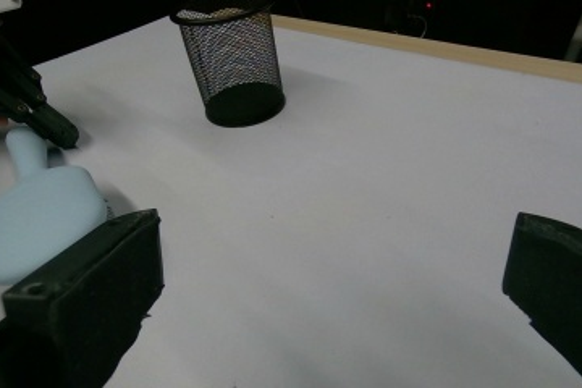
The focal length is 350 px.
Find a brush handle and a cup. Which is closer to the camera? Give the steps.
Brush handle: pixel (26, 147), depth: about 31.2 cm
Cup: pixel (227, 29), depth: about 27.8 cm
Depths: 27.8 < 31.2
Closer: cup
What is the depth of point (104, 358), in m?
0.062
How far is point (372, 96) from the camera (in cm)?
35.0
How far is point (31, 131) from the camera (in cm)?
33.1
